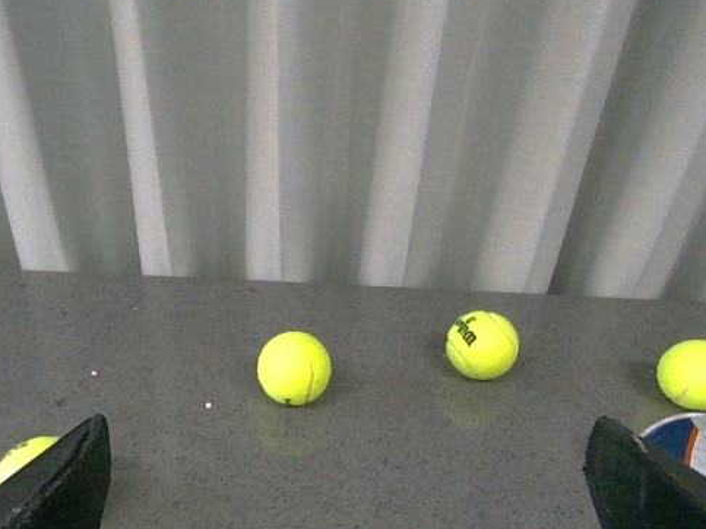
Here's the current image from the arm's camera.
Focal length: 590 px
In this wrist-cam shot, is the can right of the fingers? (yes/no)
yes

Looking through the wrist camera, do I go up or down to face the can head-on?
down

